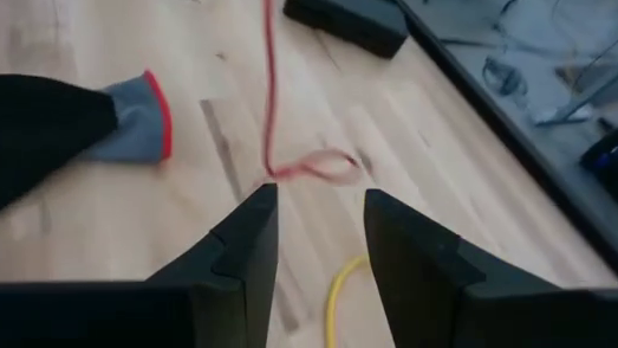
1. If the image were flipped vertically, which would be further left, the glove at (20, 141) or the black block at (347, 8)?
The glove
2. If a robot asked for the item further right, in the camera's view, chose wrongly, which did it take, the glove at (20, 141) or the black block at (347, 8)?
The glove
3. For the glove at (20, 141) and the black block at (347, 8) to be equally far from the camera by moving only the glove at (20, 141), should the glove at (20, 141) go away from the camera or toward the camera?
Away from the camera
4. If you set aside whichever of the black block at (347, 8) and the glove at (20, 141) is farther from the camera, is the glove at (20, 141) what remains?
Yes
